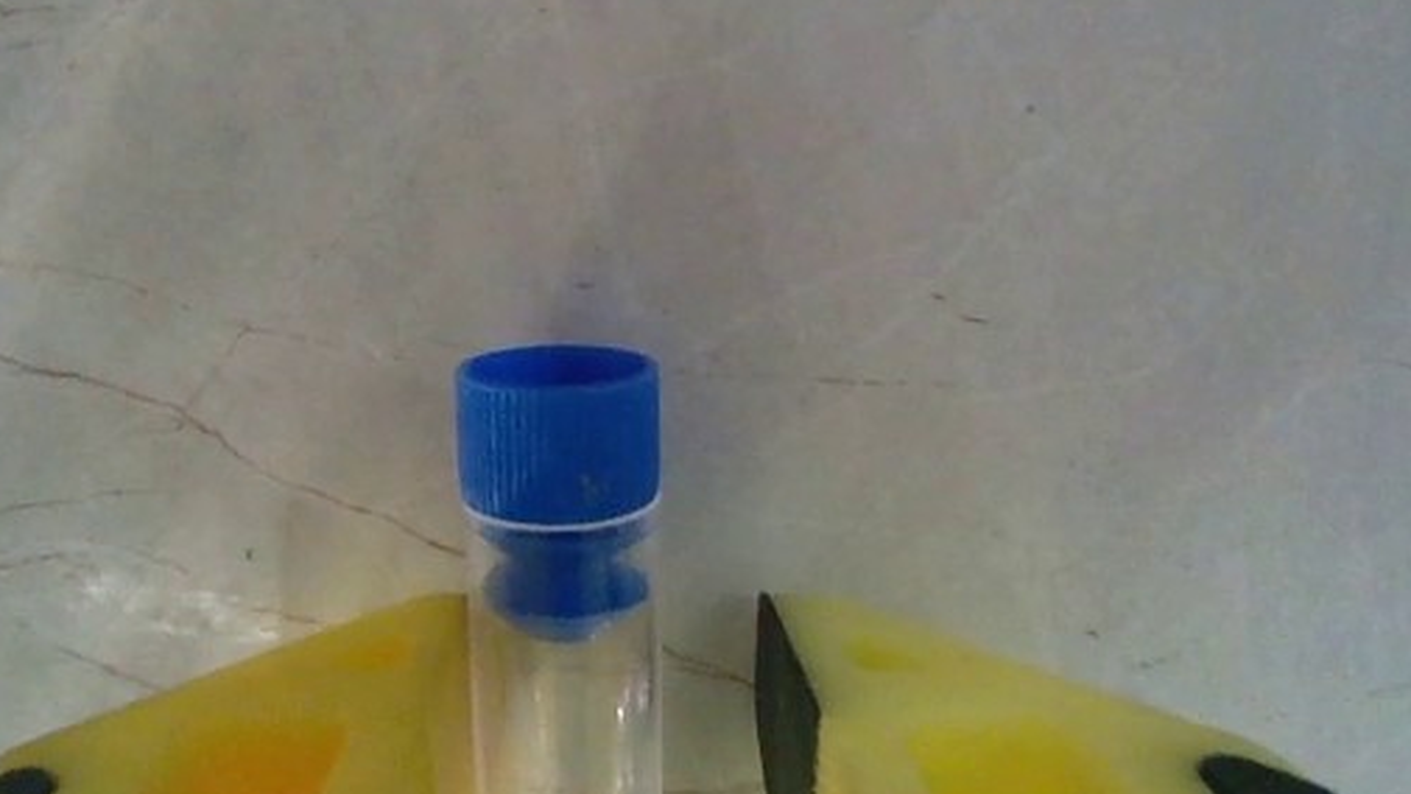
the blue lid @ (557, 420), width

About 1.5 centimeters, judging by the image.

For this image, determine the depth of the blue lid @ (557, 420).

Estimated at 7.8 centimeters.

